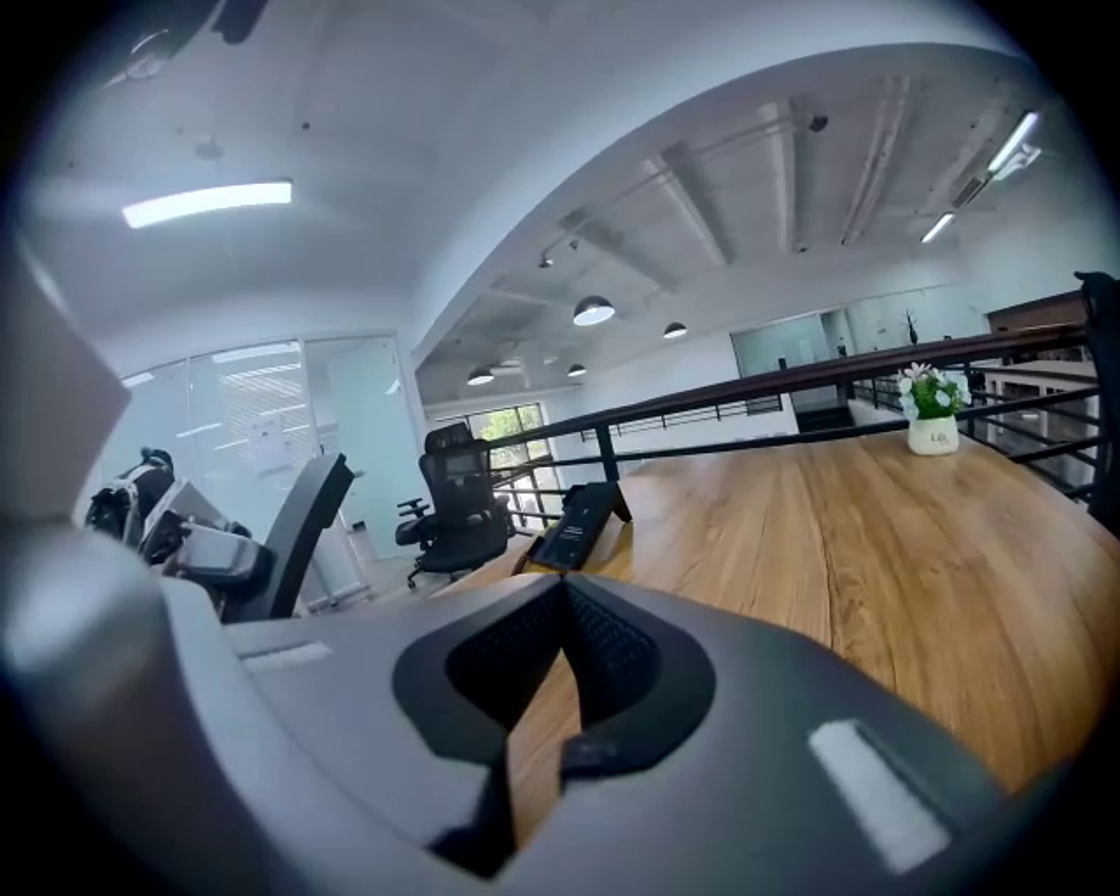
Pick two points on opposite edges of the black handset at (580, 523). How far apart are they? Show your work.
Physical size ≈ 19.4 cm
Edge pixels: (539, 562), (618, 488)
Size in pixels = sqrt((618 - 539)^2 + (562 - 488)^2) = 108 px
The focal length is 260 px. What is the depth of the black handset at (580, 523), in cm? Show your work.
Distance from the camera = focal length * physical size / size in pixels = 260 * 19.4 / 108 = 46.7 cm
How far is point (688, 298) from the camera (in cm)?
520.6
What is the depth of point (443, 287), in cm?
196.1
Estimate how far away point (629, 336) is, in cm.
607.0
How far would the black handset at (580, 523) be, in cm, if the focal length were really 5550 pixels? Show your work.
Distance from the camera = focal length * physical size / size in pixels = 5550 * 19.4 / 108 = 996.9 cm
